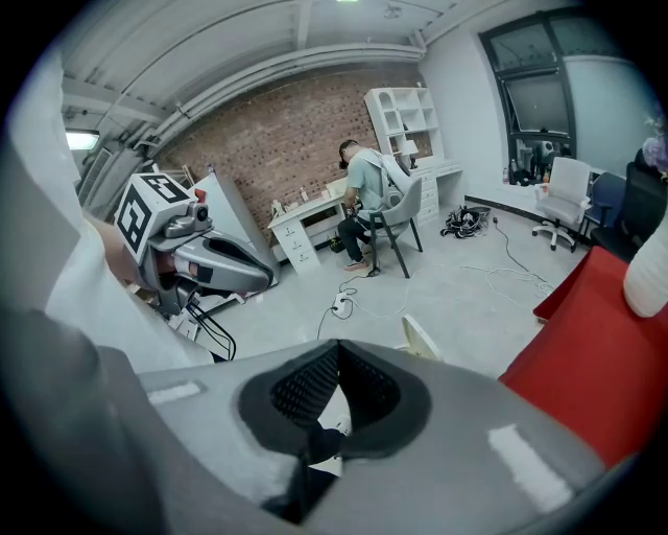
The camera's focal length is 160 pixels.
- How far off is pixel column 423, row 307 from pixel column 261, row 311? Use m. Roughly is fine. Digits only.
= 1.6
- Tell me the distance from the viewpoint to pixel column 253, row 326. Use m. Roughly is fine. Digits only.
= 1.5
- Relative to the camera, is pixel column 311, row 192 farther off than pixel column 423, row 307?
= yes
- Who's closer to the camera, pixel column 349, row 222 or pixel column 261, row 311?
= pixel column 349, row 222
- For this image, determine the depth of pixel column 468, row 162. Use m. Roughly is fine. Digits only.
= 1.7
